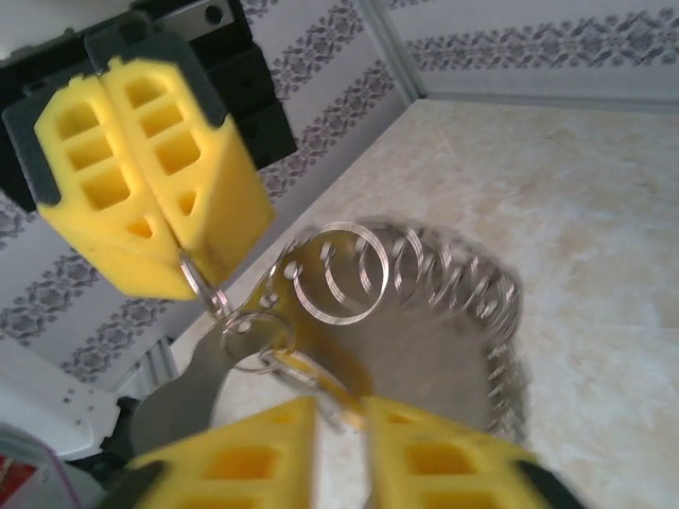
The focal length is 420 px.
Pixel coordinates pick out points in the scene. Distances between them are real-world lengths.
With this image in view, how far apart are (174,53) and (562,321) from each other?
416 mm

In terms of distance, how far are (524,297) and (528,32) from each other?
1.358ft

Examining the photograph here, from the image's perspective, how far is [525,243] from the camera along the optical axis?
49.4 centimetres

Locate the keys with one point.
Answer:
[306,366]

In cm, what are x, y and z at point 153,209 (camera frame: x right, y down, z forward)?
(-4.3, -1.1, 9.6)

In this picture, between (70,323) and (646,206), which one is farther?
(70,323)

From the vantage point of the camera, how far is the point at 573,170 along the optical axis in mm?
525

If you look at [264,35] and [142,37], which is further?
[264,35]

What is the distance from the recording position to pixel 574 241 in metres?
0.460

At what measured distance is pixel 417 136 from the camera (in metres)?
0.781

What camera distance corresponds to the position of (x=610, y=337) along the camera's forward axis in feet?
1.237

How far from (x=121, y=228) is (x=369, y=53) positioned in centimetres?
85.9

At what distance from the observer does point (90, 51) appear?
0.116 metres

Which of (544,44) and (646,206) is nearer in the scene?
(646,206)

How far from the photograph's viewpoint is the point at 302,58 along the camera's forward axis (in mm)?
778

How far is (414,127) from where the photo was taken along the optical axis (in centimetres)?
80.9

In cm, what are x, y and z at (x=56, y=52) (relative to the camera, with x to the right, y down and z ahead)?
(-8.3, -6.0, 12.1)

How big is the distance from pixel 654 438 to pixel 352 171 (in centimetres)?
63.8
